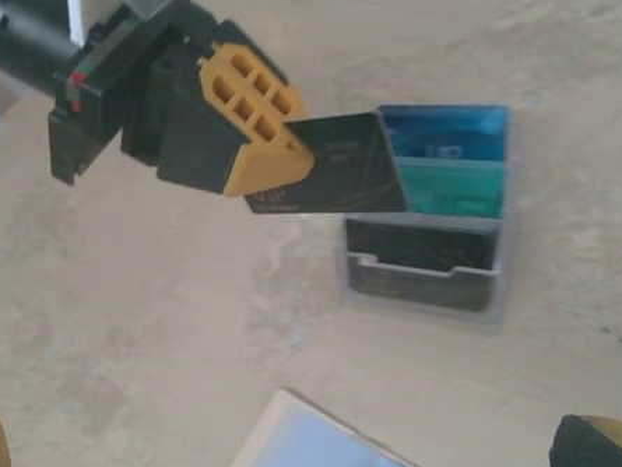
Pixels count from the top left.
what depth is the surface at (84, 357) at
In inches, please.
17.2 inches
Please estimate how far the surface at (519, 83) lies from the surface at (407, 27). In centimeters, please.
13.8 centimeters
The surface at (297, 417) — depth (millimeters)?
355 millimeters
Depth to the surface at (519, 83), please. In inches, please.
18.1 inches
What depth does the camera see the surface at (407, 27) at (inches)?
21.4 inches
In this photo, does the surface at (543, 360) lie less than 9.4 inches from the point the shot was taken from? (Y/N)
N
